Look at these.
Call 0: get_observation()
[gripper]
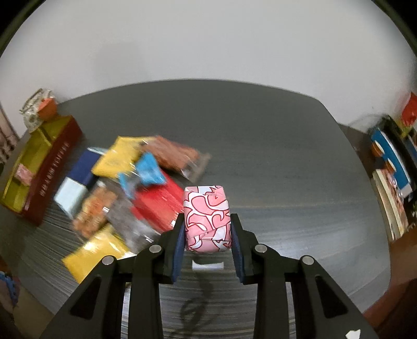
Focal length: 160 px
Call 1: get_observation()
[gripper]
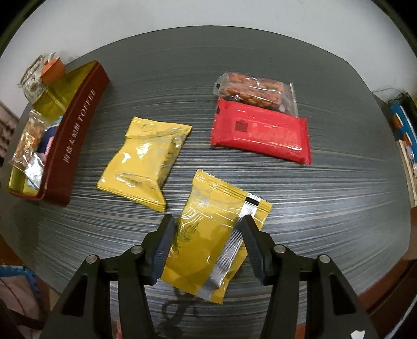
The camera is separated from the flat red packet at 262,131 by 17.2 cm.
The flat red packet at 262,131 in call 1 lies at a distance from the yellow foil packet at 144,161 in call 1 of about 13.2 cm.
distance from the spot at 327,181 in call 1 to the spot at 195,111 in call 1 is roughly 20.8 cm
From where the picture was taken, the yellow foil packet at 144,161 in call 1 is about 14.9 cm away.
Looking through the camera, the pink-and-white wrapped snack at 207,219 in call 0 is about 10.7 cm away.
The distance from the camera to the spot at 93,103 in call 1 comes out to 18.0 cm.
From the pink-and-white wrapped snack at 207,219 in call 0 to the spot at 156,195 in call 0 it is 8.7 cm.
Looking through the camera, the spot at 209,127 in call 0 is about 26.3 cm away.
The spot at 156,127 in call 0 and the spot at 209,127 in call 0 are 9.4 cm apart.
